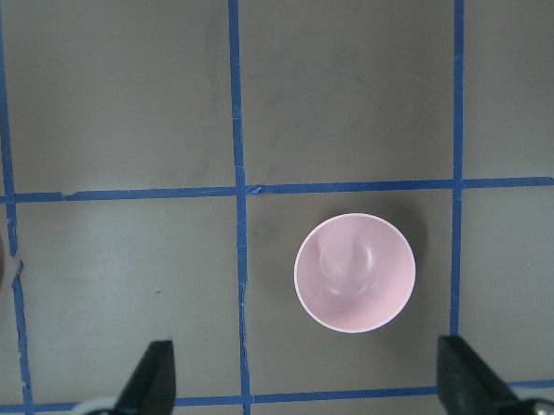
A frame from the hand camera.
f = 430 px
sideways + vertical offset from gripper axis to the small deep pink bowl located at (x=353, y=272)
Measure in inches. You'd move 3.0 in right and 2.4 in down.
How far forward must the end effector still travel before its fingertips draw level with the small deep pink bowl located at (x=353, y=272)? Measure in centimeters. Roughly 30.9 cm.
